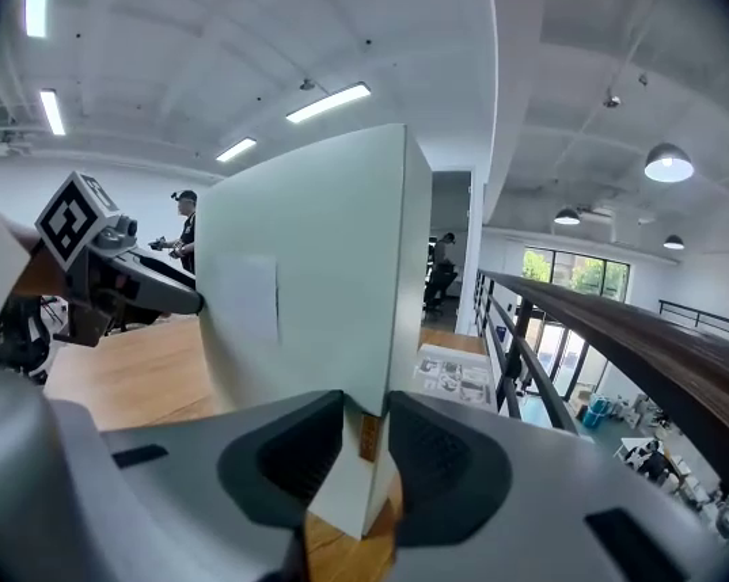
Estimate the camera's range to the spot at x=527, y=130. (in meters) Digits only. 2.21
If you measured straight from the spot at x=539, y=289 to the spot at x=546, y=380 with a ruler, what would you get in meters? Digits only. 0.28
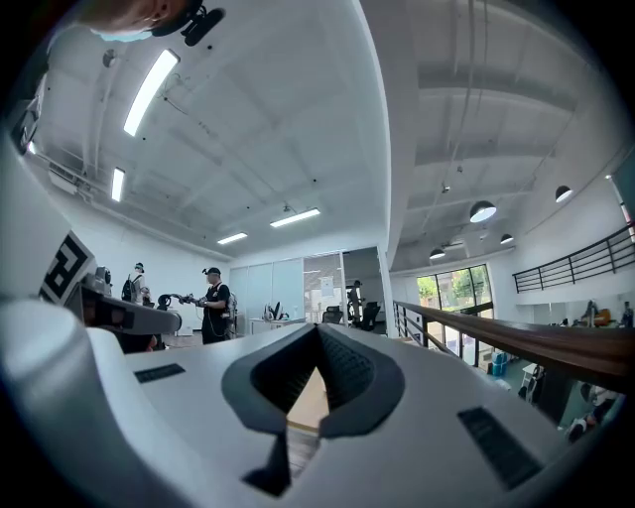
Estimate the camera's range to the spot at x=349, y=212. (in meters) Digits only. 3.98
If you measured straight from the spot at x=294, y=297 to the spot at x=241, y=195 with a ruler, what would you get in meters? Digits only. 2.99
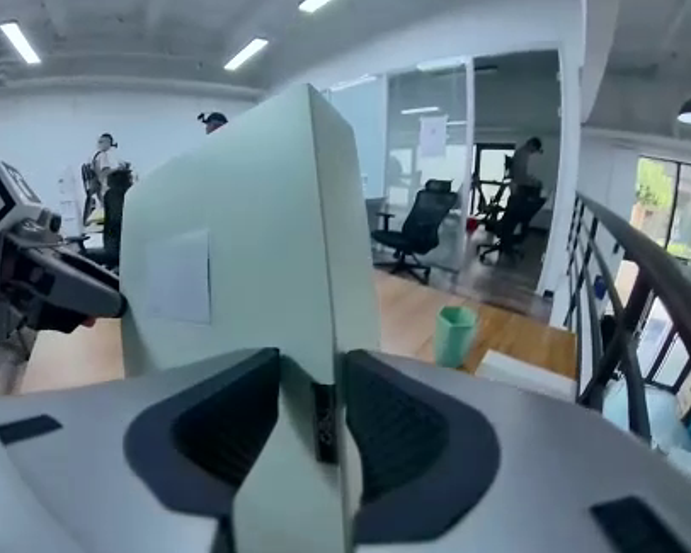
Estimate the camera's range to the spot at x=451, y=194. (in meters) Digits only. 2.46
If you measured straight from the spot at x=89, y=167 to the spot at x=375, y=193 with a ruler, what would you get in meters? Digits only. 3.71
